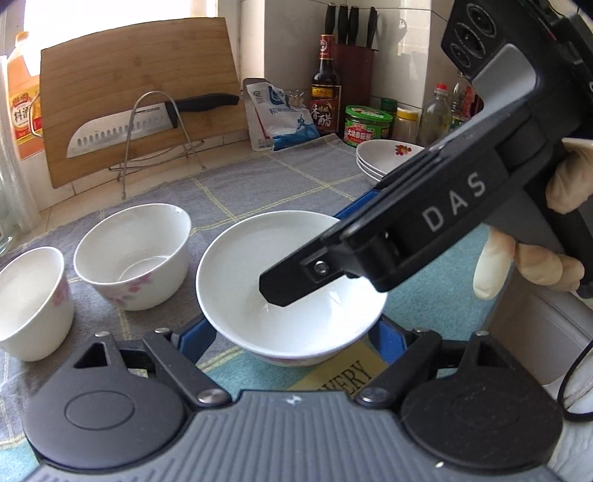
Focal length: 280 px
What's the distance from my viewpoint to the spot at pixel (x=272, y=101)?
19.4 inches
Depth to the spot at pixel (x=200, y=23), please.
14.0 inches
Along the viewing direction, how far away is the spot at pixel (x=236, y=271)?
6.7 inches
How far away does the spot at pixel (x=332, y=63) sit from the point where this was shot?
18.8 inches
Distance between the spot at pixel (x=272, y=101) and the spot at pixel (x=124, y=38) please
12.4 inches
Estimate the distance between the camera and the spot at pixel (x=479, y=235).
11.6 inches
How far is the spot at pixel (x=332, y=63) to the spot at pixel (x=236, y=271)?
20.2 inches
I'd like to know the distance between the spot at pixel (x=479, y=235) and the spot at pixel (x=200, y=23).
22.1 inches
